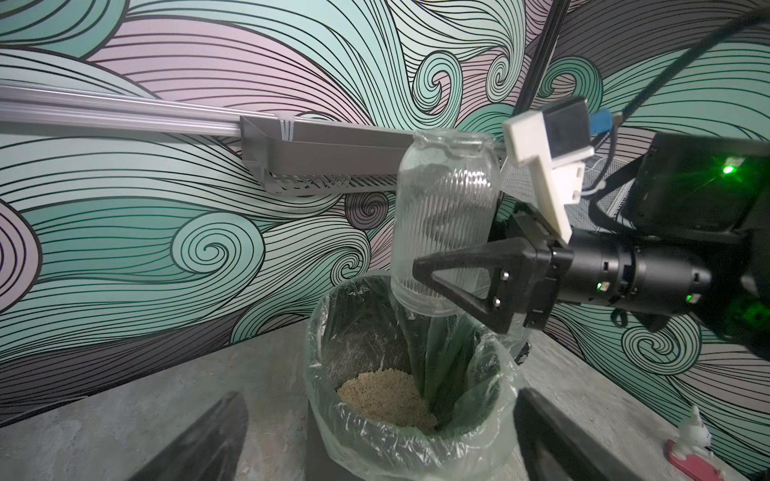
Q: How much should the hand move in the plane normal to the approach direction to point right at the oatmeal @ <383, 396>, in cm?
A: Go 0.6 cm right and 29.3 cm down.
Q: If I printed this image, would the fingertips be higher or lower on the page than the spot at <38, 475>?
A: The fingertips are higher in the image.
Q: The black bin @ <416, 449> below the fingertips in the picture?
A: Yes.
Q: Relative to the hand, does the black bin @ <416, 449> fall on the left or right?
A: Looks like right.
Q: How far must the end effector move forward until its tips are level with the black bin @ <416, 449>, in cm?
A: That'd be 4.9 cm.
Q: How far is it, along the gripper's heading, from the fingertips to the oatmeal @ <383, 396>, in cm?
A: Roughly 21.0 cm.
